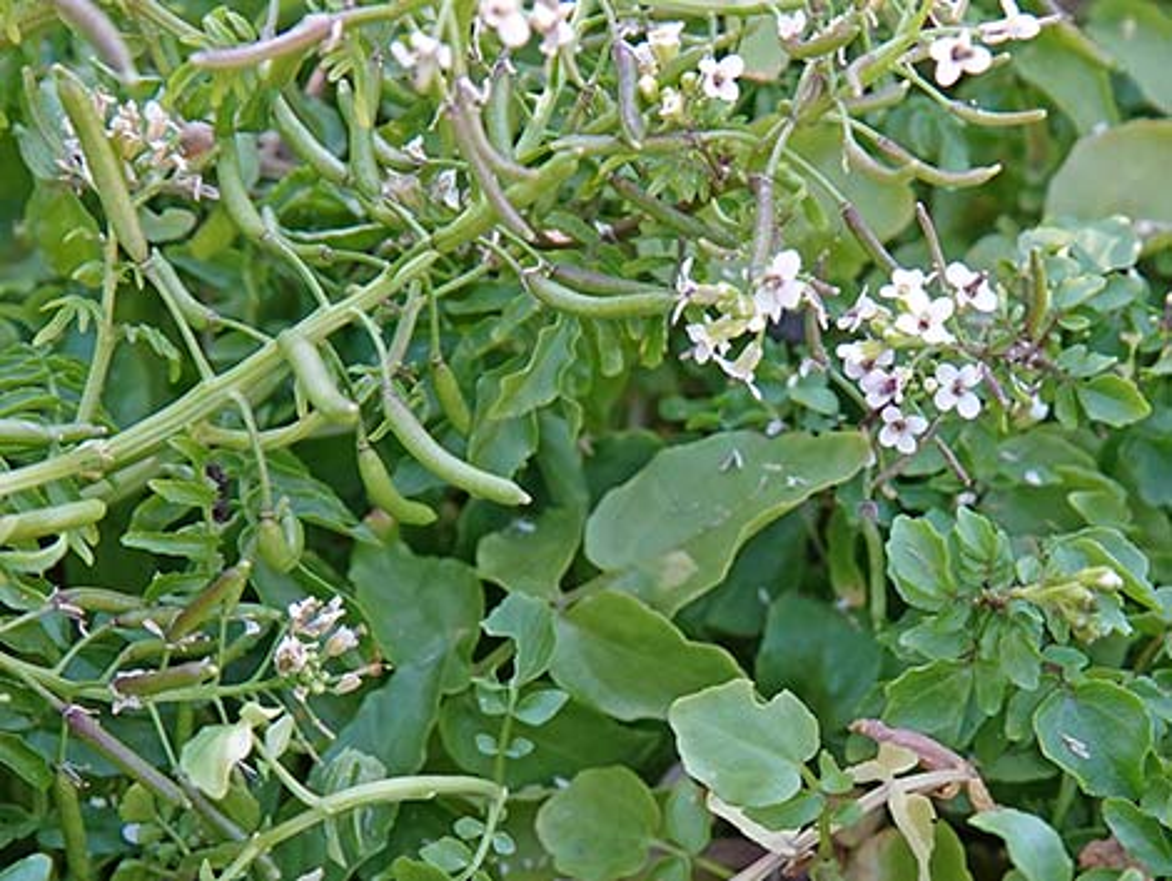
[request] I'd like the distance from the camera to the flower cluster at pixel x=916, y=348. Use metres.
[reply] Looks like 0.266 m.
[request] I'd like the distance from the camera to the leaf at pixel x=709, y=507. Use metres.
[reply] Looks like 0.299 m.
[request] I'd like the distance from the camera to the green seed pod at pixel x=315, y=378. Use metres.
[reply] Looks like 0.246 m.
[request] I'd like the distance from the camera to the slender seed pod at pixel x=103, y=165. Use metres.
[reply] Looks like 0.250 m.
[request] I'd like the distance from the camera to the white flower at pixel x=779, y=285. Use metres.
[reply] Looks like 0.249 m.
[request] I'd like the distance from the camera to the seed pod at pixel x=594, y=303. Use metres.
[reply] Looks like 0.257 m.
